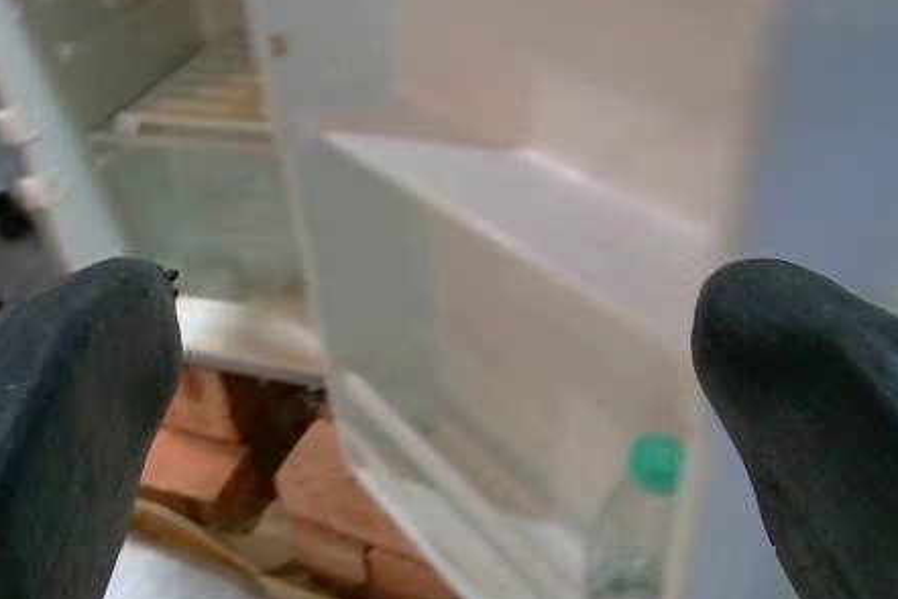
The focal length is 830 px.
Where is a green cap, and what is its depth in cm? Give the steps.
Pixel: (654, 455)
Opposite edges: (649, 492), (660, 434)
Size in the image = sqrt((660 - 649)**2 + (492 - 434)**2) = 59 px
Real size ~ 3.1 cm
Depth = focal length * real size / size in the image = 830 * 3.1 / 59 = 43.6 cm
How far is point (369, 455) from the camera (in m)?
0.688
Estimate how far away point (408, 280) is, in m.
0.597
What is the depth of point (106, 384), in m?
0.079
